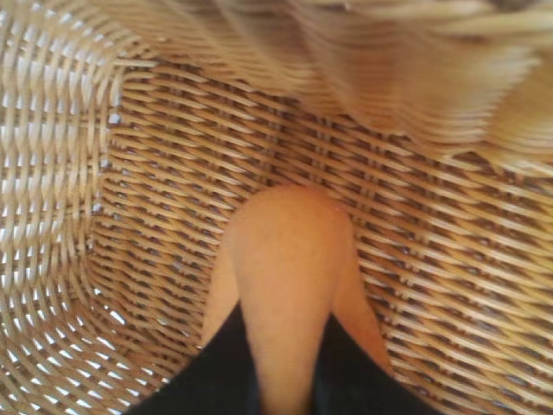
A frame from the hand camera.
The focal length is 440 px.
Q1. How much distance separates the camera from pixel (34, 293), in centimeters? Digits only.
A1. 20.1

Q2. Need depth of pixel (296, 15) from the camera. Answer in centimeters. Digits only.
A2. 9.7

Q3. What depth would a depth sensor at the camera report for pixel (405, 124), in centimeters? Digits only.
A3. 14.1

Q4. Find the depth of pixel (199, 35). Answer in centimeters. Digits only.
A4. 13.9

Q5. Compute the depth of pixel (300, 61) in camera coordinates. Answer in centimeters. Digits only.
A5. 12.5

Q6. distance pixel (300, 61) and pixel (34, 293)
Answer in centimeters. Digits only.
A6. 16.0

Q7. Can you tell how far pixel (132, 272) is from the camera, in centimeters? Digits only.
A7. 20.2

